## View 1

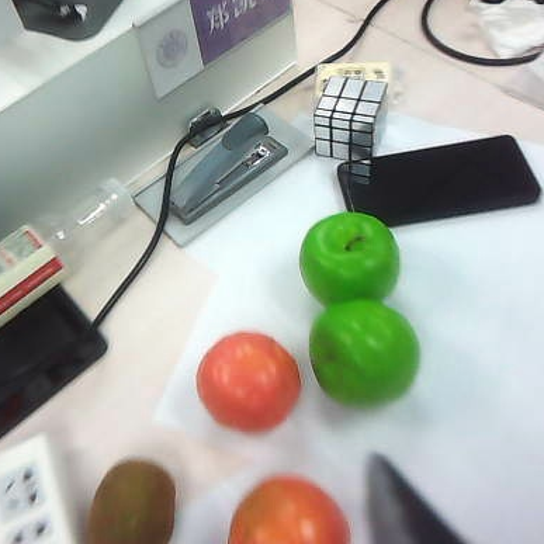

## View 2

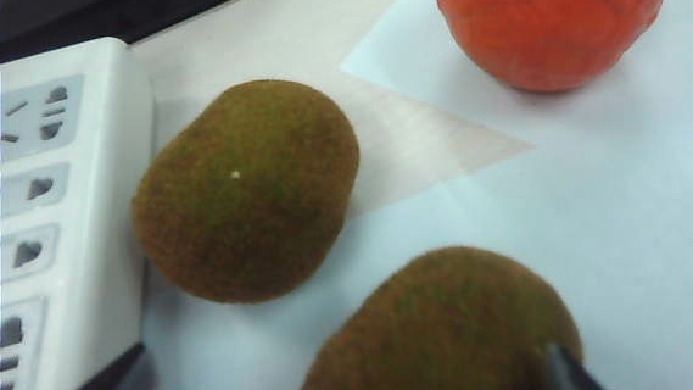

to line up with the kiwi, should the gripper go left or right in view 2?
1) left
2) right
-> 1
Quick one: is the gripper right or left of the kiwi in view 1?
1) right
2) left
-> 1
